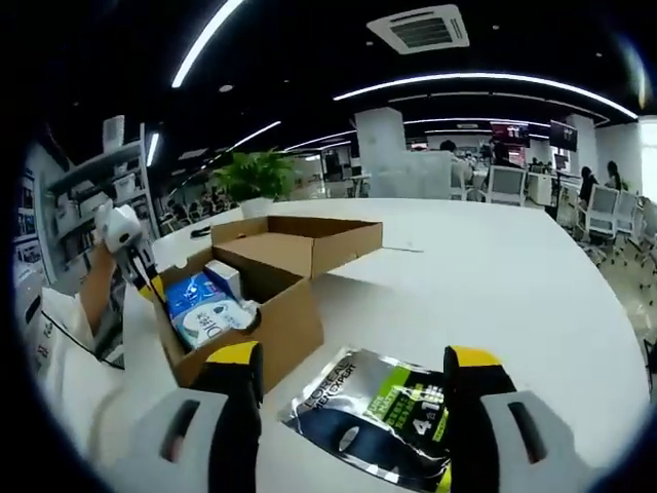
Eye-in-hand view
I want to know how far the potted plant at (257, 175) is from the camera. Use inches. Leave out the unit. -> 31.0
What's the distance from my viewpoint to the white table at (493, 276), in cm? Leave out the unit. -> 31.8
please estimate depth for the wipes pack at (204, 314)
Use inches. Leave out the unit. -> 8.3
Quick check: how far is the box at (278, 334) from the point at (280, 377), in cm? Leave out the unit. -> 5.7
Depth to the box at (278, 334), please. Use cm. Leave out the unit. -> 19.1
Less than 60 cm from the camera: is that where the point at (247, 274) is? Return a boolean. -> true
